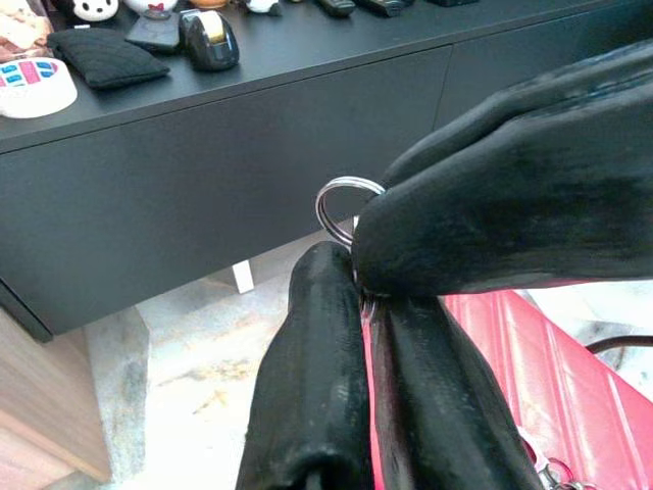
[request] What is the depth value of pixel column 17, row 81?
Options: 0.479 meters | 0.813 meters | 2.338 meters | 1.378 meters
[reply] 0.479 meters
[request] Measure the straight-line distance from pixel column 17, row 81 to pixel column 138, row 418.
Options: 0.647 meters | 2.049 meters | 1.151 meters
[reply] 0.647 meters
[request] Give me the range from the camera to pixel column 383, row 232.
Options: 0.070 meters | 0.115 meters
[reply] 0.070 meters
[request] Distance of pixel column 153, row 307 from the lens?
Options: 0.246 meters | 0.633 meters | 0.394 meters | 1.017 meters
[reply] 1.017 meters
